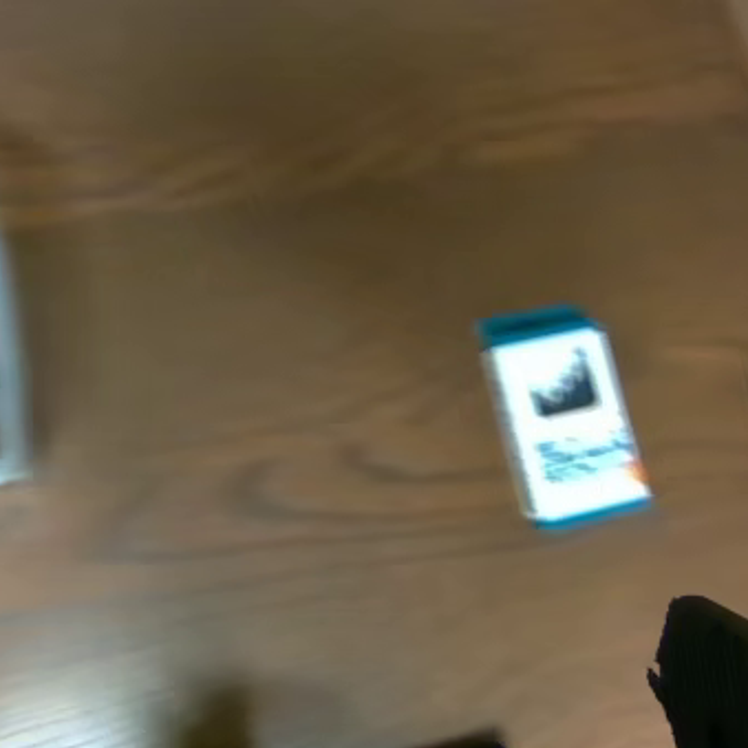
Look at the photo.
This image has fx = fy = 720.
Q1. Does the blue-and-white box surpass 4.6 centimeters in width? Answer yes or no.
A1. yes

Q2. Whats the length of the blue-and-white box
Give it in cm.
A2. 14.7

Q3. Distance of the blue-and-white box from the lens? Give it in cm.
A3. 47.2

